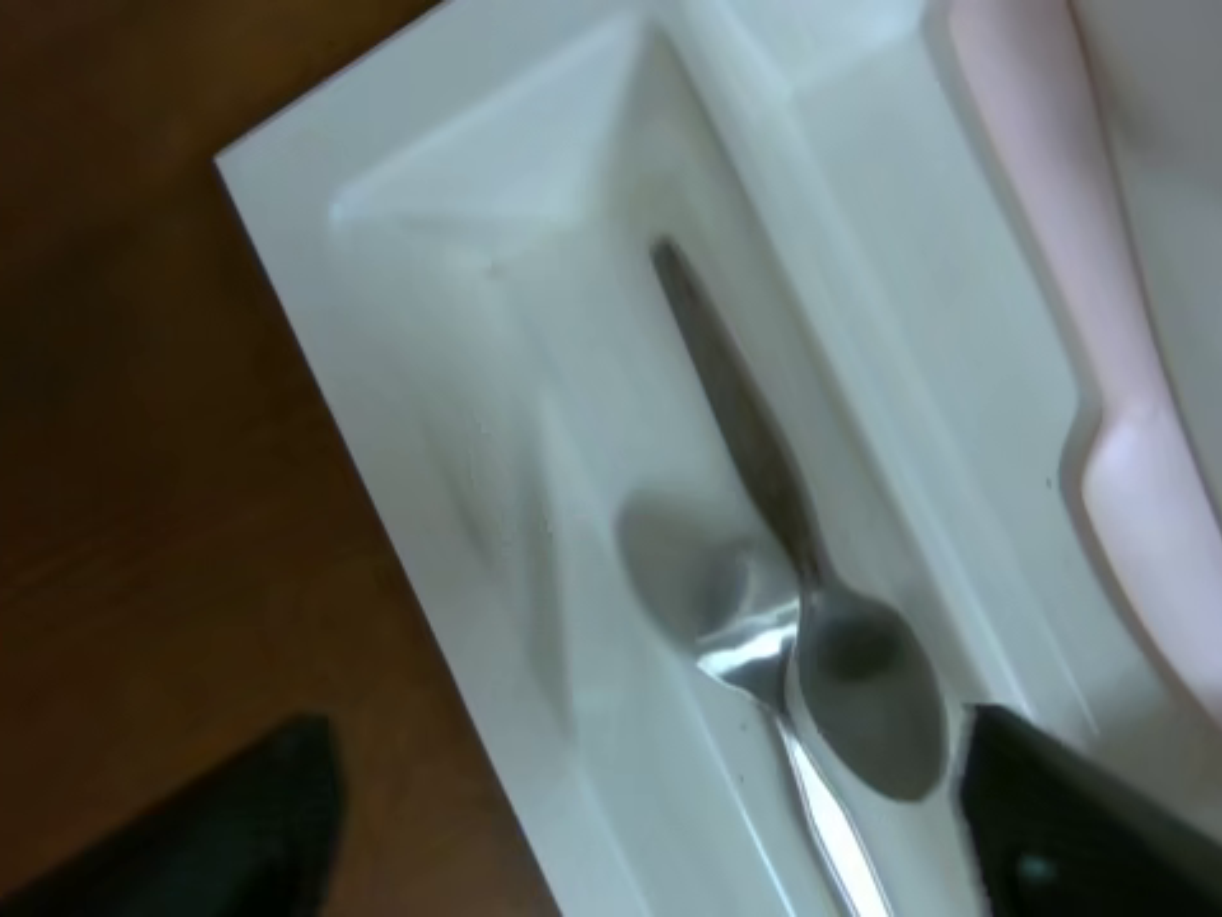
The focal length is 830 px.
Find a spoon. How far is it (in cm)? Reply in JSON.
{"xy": [866, 683], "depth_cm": 18.0}
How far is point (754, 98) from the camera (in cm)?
15.4
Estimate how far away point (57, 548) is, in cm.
24.5
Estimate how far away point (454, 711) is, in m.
0.217
